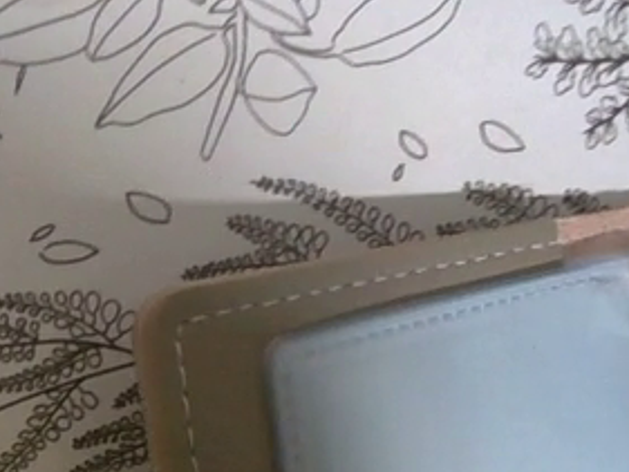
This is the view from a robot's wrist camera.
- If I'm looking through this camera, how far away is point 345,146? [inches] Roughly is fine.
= 4
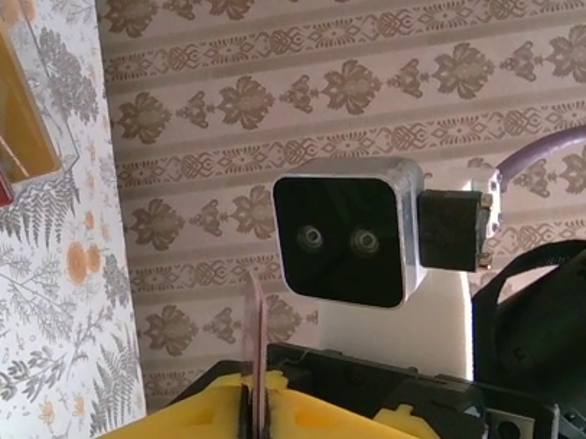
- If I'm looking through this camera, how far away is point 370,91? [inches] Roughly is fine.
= 28
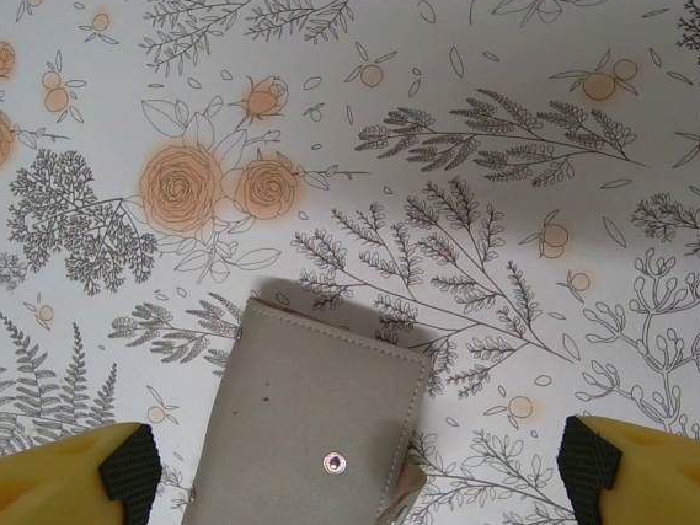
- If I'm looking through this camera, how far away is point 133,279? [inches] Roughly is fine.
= 9
